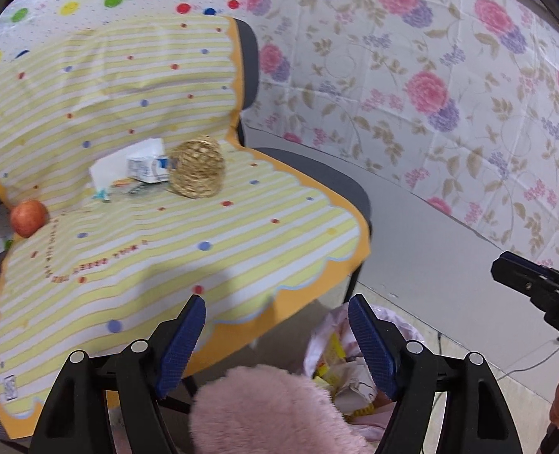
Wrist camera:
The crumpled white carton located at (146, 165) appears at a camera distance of 34.2 centimeters.
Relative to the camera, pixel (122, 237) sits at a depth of 25.0 centimeters.
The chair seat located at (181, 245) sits 26.0 centimeters from the camera.
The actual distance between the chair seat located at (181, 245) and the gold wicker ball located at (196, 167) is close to 13.6 centimeters.
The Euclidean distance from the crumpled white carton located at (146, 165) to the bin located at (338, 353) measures 49.3 centimeters.
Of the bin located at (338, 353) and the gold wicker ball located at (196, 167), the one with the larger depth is the bin.
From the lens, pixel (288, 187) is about 38.9 centimeters away.
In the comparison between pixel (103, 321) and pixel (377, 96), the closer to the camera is pixel (103, 321).
